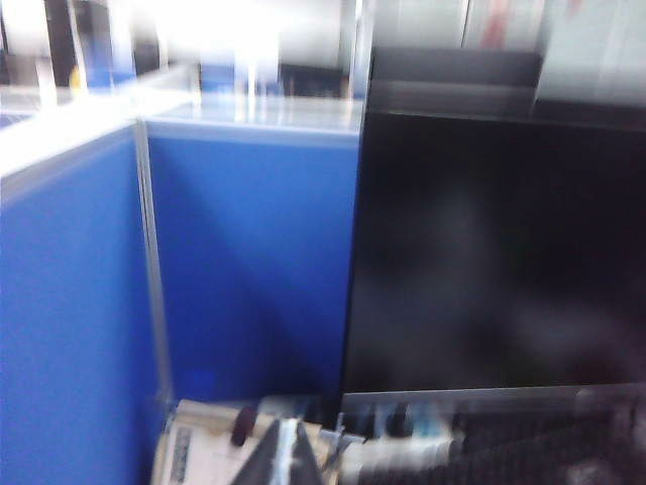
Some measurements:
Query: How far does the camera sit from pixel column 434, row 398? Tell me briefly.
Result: About 21.6 in.
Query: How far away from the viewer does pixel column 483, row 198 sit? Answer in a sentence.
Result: That's 18.2 in.
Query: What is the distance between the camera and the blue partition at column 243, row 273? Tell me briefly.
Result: Depth: 24.5 in.
